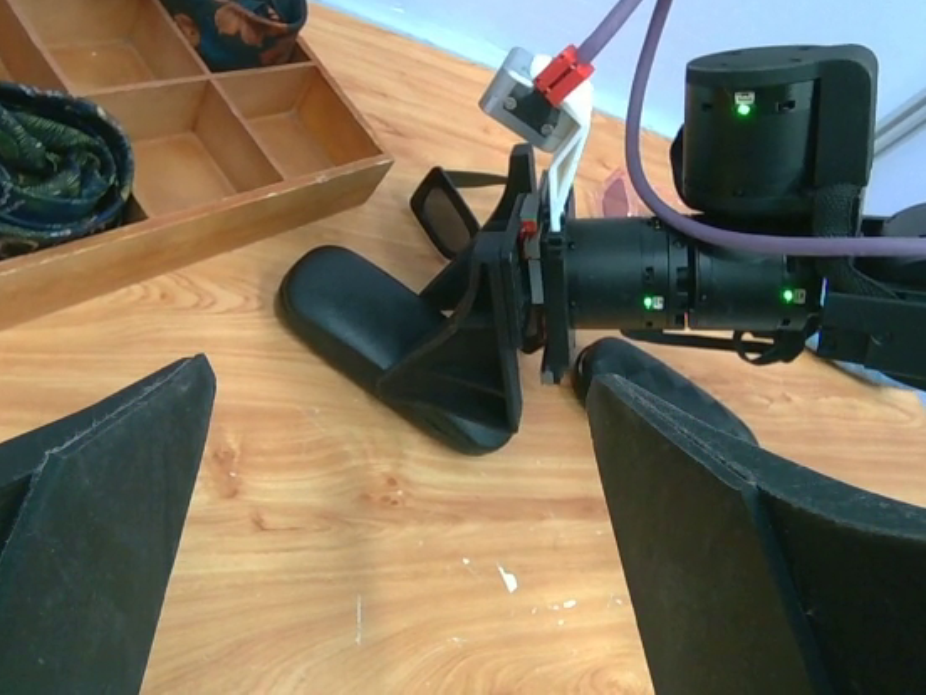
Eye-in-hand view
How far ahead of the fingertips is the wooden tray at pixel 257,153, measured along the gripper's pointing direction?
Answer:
The approach depth from the fingertips to the wooden tray at pixel 257,153 is about 22.7 centimeters.
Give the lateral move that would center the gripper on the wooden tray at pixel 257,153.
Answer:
The left/right gap between the gripper fingers and the wooden tray at pixel 257,153 measures 8.7 centimeters left.
